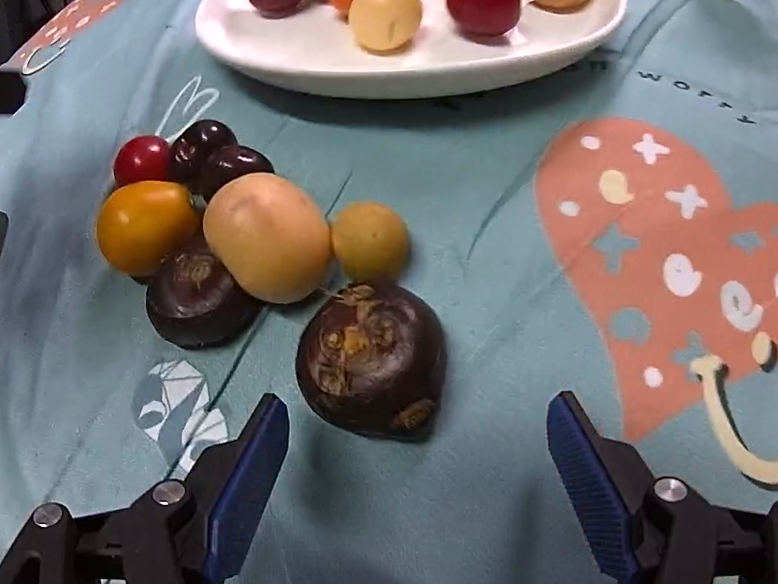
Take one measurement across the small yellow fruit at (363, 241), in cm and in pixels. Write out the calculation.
Real span ≈ 2.4 cm
Endpoints: (332, 244), (408, 237)
Span in pixels = √((408 - 332)² + (244 - 237)²) = 76 px
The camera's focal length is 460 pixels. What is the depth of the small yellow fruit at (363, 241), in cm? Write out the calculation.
Depth = focal length · real span / span in pixels = 460 · 2.4 / 76 = 14.5 cm
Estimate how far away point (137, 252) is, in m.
0.143
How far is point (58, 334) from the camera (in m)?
0.150
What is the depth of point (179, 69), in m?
0.227
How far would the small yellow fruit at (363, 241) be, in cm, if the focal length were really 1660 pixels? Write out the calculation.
Depth = focal length · real span / span in pixels = 1660 · 2.4 / 76 = 52.4 cm
